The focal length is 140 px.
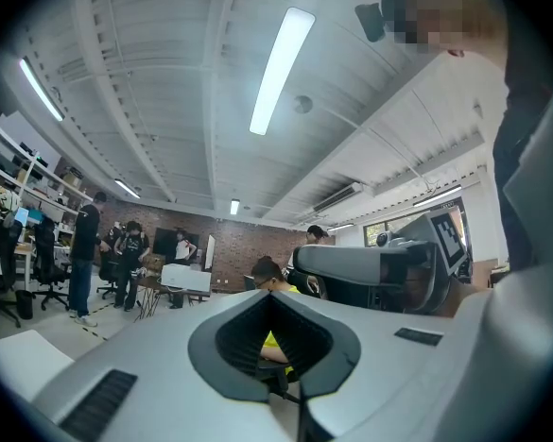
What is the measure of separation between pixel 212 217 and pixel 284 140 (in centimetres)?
401.5

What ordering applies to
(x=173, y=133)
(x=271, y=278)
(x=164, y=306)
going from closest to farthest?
(x=271, y=278) → (x=173, y=133) → (x=164, y=306)

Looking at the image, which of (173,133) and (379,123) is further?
(173,133)

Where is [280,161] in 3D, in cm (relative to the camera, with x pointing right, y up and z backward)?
(7.3, 112.0, -258.4)

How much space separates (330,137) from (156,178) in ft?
13.213

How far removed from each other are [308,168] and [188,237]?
3753 millimetres

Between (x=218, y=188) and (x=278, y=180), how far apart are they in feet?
5.470

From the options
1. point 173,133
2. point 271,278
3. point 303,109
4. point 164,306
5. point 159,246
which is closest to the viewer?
point 271,278

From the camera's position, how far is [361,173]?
2.692 m

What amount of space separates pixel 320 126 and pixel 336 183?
1716 millimetres

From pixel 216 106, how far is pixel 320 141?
1578mm

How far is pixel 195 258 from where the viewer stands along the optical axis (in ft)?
12.865

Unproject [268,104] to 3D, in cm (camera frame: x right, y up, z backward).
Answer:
(-6.8, 105.6, -107.4)

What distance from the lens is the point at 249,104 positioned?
1466 millimetres

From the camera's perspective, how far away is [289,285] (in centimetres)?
101.6

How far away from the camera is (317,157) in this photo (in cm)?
237.3

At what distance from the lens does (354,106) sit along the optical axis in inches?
53.14

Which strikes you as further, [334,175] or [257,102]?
[334,175]

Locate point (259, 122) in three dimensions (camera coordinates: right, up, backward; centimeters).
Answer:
(-17.3, 100.9, -127.8)

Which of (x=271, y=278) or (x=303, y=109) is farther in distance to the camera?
(x=303, y=109)

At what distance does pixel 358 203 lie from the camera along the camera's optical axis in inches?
135.37

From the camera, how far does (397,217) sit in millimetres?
4252

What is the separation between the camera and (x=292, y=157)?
2.420 m
